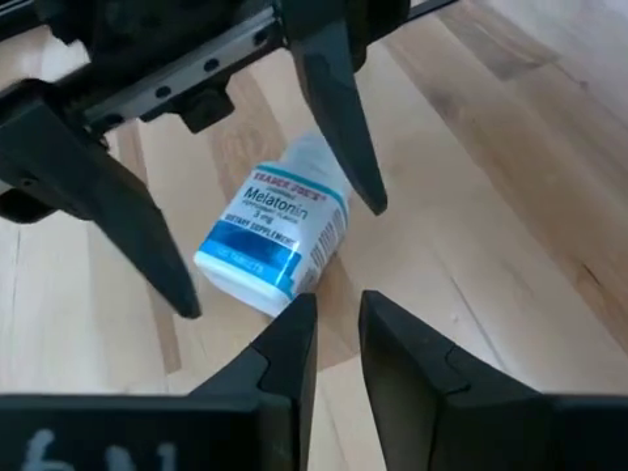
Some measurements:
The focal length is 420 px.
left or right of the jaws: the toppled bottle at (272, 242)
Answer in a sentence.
Aligning the TCP with the toppled bottle at (272, 242) requires a shift to the left.
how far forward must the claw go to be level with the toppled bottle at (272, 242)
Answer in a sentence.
In the pointing direction, the distance still to close between the jaws and the toppled bottle at (272, 242) is 69 millimeters.
